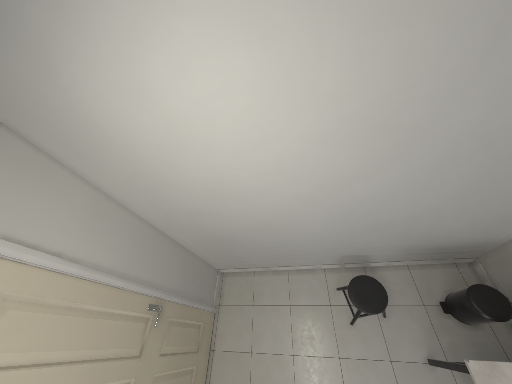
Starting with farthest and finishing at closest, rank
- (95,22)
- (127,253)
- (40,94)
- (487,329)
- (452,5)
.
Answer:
(487,329) > (127,253) > (40,94) > (95,22) > (452,5)

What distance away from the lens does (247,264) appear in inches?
88.34

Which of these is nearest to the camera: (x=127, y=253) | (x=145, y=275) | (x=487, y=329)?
(x=127, y=253)

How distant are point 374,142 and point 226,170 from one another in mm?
675

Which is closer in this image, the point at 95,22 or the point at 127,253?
the point at 95,22

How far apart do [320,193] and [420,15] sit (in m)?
0.772

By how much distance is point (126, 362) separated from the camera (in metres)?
1.176

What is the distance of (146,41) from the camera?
22.27 inches

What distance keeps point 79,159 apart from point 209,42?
87.8 centimetres

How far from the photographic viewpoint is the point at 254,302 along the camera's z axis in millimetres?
2202

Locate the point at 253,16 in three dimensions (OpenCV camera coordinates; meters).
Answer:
(-0.007, -0.459, 0.514)

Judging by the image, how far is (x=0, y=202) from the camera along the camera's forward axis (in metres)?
0.773

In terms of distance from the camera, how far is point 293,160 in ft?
3.021

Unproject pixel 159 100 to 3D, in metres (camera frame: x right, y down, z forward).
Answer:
(-0.348, -0.330, 0.707)

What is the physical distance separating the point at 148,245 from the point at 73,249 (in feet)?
1.605

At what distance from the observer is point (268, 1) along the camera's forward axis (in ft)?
1.608

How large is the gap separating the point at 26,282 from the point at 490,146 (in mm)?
2012

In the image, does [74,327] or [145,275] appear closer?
[74,327]

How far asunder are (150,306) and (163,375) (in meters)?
0.543

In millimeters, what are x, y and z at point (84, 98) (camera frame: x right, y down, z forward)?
(-621, -338, 710)

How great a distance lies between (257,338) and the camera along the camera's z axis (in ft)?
6.558

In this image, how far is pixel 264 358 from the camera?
189.1 centimetres

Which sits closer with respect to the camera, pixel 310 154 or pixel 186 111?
pixel 186 111
